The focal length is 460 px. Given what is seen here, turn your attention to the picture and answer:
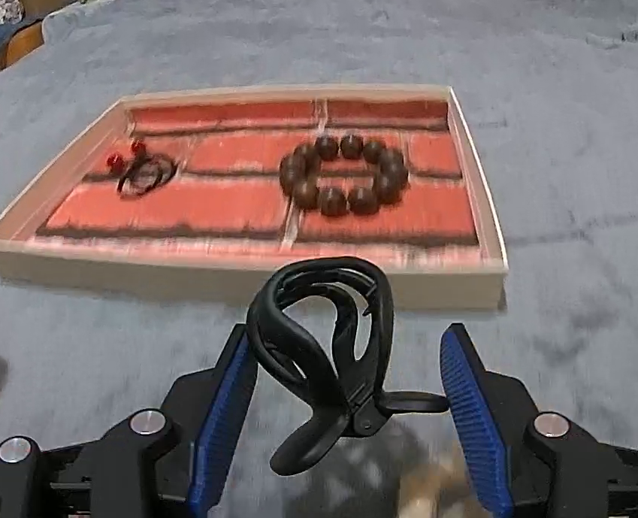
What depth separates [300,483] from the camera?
17.3 centimetres

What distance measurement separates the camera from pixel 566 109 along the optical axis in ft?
1.395

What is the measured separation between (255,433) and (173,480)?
0.430 feet

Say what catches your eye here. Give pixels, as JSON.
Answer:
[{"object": "brown bead bracelet", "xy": [345, 175]}]

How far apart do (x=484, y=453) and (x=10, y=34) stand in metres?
2.142

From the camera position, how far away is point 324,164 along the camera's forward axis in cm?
35.7

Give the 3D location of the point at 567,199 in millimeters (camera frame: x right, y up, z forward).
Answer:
(184, 42, 308)

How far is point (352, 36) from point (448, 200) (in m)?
0.441

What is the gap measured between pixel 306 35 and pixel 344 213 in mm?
466

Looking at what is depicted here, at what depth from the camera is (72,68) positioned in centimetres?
66.5

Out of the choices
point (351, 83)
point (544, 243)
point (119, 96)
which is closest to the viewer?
point (544, 243)

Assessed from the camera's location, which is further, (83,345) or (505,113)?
(505,113)

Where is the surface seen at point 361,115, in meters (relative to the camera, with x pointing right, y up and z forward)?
(0.039, 0.132, 0.414)

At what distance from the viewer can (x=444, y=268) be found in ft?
0.722

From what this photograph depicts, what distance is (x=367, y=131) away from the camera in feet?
1.312

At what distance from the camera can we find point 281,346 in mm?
97

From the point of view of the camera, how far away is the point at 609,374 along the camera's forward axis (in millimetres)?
194

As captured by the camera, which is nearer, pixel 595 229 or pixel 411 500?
pixel 411 500
